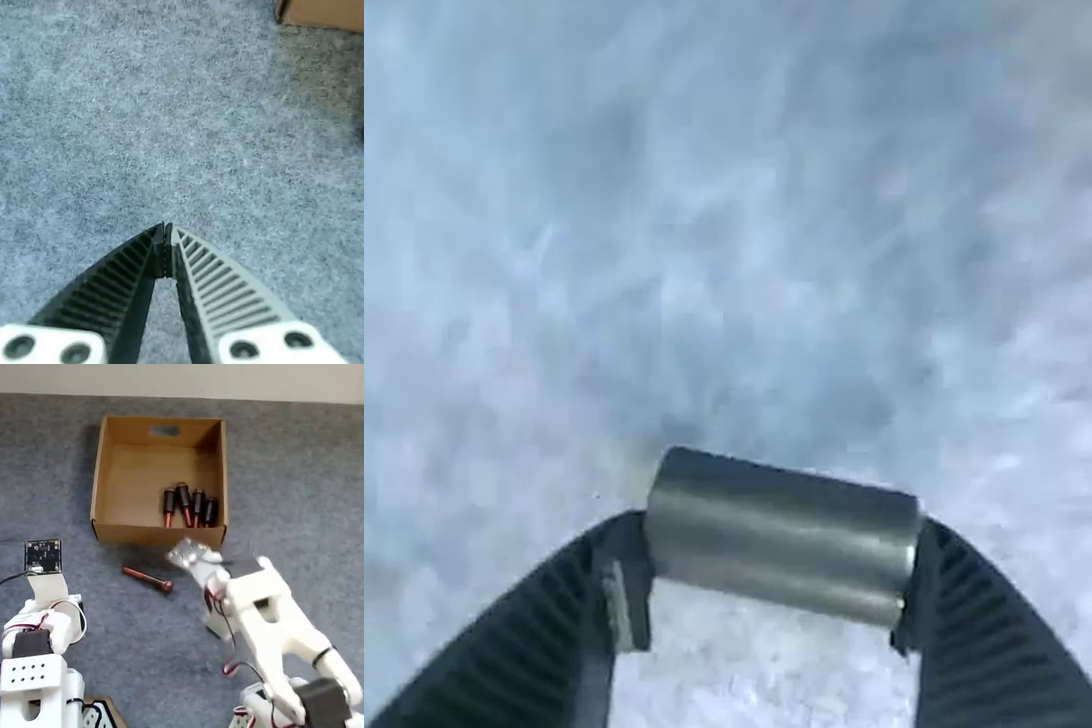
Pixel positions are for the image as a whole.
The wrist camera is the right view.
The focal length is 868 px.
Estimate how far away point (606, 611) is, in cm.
10.8
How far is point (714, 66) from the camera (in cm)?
10.9
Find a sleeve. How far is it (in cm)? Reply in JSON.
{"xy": [781, 535], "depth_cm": 11.4}
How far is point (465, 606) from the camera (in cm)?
14.7
